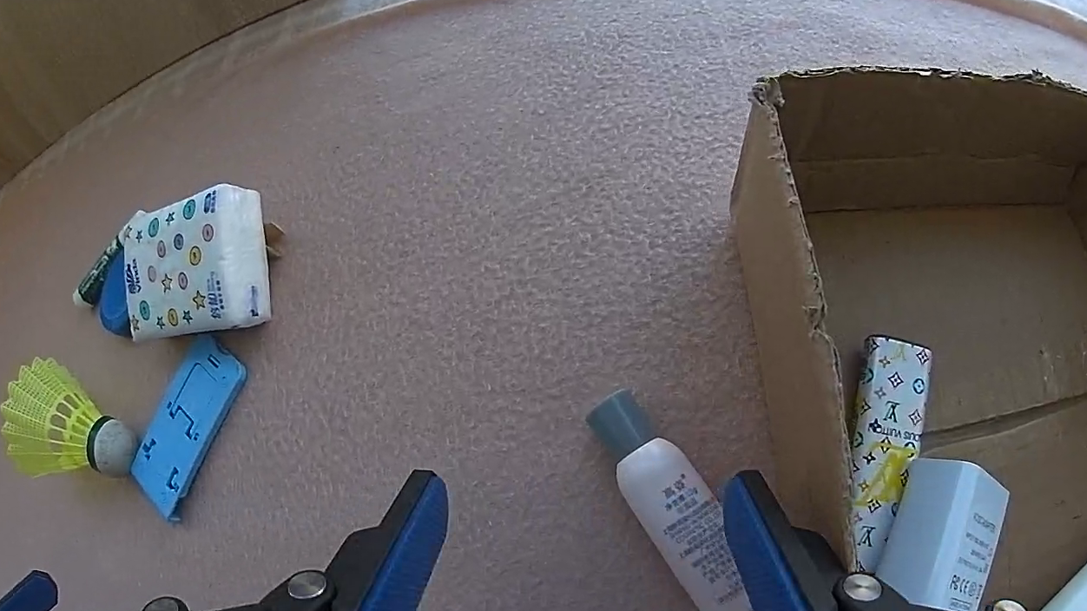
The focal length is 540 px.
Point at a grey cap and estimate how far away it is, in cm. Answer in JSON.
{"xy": [618, 422], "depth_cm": 14.6}
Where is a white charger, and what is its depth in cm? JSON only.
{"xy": [951, 512], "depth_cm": 11.5}
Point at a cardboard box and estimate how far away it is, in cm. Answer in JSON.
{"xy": [1009, 226], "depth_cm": 15.5}
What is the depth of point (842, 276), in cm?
16.0
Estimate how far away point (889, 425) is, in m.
0.13
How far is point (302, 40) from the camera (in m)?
0.24
